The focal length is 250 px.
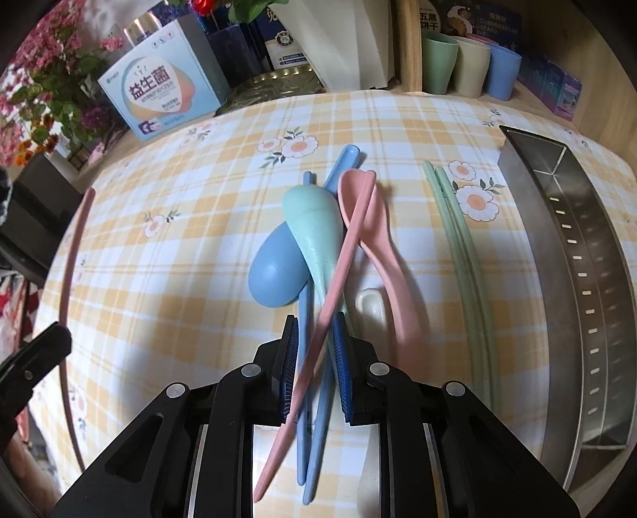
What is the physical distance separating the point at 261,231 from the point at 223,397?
13.9 centimetres

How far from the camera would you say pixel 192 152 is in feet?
0.925

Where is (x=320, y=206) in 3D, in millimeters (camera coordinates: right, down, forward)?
(4, -36, 148)

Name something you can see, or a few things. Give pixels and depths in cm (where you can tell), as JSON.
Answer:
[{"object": "pink spoon", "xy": [382, 239], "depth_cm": 15.4}, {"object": "light blue box", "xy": [159, 92], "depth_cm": 34.3}, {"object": "long steel utensil holder", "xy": [577, 259]}, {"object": "white spoon", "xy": [370, 307], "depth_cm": 12.8}, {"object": "blue spoon", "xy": [275, 275], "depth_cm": 14.3}, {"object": "teal spoon", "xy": [315, 223], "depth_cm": 14.4}]

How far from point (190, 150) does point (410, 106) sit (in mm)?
296

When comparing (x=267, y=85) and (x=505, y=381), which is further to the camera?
(x=267, y=85)

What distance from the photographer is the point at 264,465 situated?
108mm

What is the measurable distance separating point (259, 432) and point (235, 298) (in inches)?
3.58

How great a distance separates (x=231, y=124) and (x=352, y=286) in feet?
0.966

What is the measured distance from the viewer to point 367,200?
5.82 inches

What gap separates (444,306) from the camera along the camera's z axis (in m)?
0.132

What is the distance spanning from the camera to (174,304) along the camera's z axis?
0.564 feet

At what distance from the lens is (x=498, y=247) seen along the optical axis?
140 mm

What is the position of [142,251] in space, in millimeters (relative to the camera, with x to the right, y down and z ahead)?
(-179, -14, 211)

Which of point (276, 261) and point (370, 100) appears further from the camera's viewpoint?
point (370, 100)

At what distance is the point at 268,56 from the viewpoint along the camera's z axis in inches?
17.09

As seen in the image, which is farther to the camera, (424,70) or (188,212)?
(424,70)

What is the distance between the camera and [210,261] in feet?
0.600
